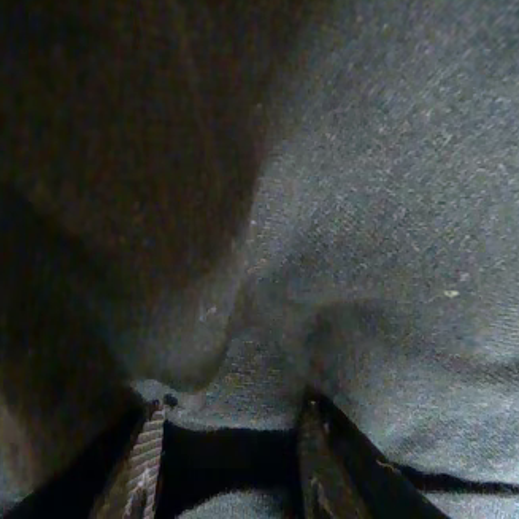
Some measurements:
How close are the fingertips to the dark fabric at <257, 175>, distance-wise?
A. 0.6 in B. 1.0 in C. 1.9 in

C.

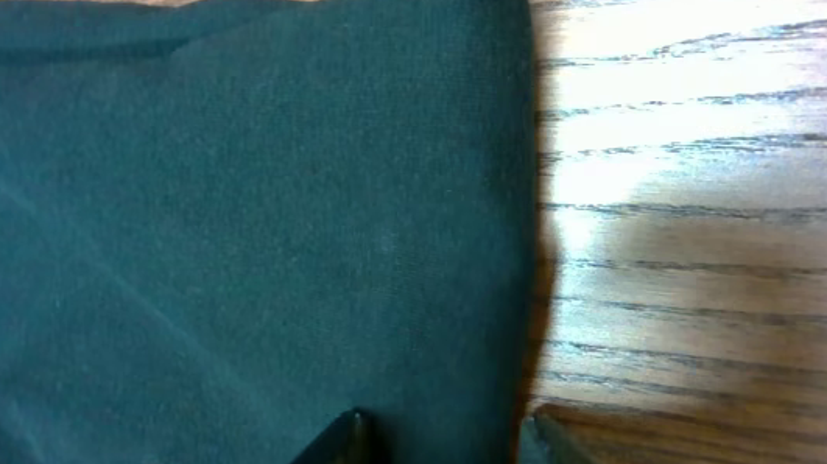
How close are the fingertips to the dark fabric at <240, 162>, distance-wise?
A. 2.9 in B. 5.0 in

A.

